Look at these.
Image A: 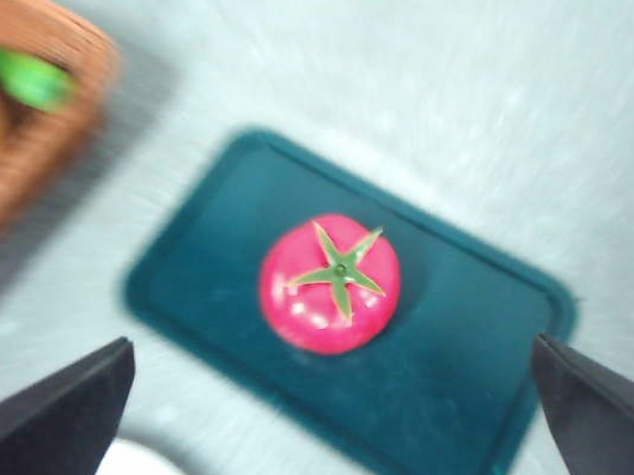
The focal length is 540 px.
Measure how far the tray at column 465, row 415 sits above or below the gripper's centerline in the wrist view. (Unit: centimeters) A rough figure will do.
Down: 15 cm.

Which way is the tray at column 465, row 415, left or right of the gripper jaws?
Right.

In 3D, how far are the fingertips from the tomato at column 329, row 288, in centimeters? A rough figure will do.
17 cm.

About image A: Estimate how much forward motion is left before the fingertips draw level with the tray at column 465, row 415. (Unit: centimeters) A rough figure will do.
16 cm.

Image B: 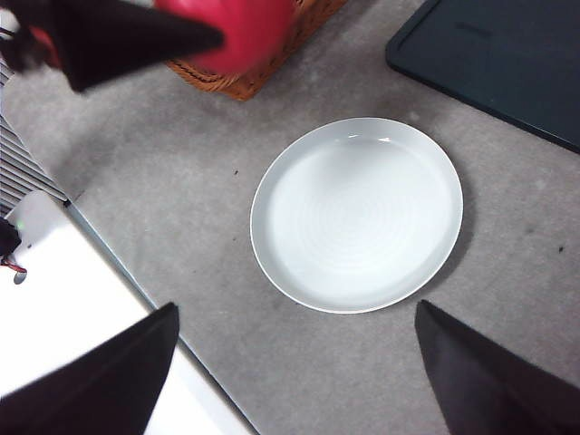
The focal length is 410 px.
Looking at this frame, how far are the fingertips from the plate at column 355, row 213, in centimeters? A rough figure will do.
25 cm.

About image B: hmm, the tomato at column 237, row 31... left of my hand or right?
Left.

